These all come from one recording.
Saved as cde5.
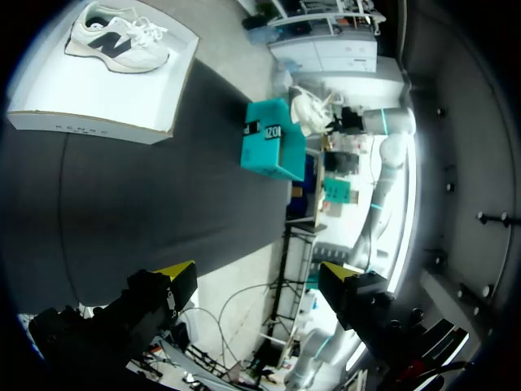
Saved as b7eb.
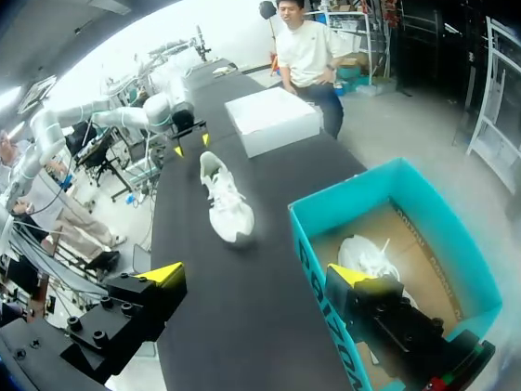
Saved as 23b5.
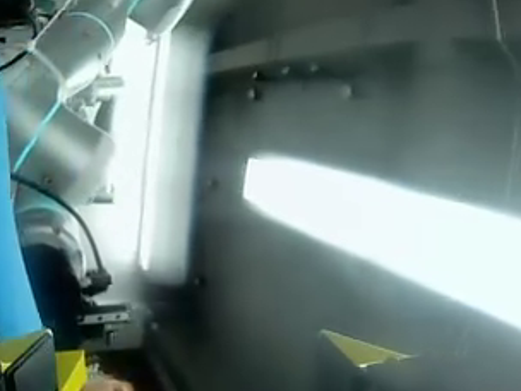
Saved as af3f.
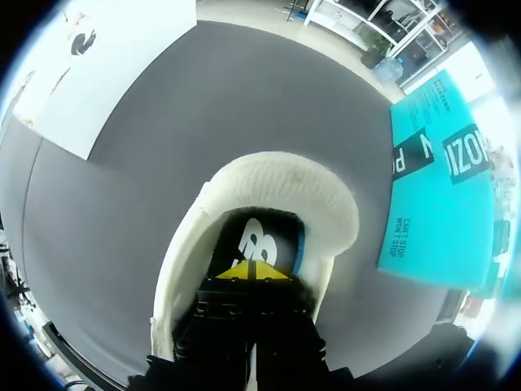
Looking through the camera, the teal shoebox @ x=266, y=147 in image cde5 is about 24.0 in away.
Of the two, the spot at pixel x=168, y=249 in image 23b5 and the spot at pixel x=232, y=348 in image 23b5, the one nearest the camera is the spot at pixel x=232, y=348 in image 23b5.
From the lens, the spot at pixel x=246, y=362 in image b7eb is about 11.2 in away.
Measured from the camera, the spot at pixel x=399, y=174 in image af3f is 6.8 in away.
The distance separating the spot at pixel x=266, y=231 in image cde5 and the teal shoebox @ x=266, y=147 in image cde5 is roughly 19.9 in.
